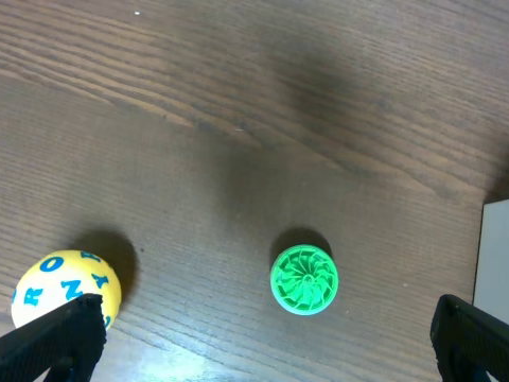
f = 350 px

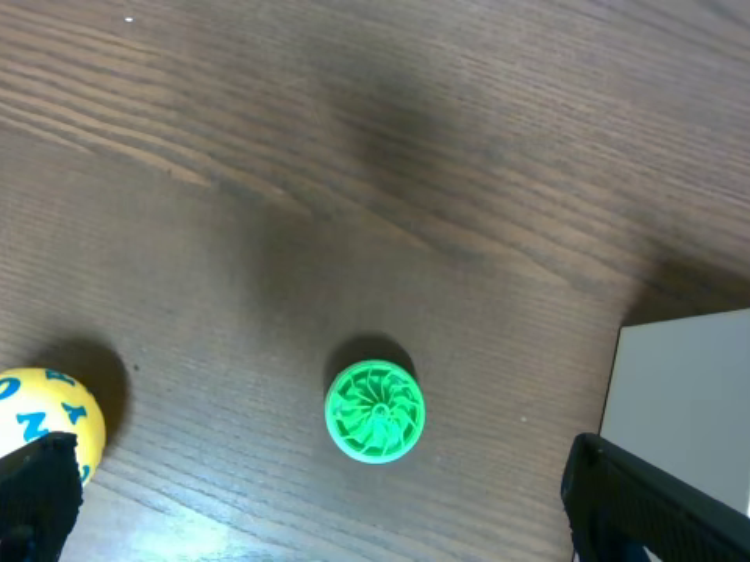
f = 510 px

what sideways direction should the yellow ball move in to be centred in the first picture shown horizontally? right
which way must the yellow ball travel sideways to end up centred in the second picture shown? right
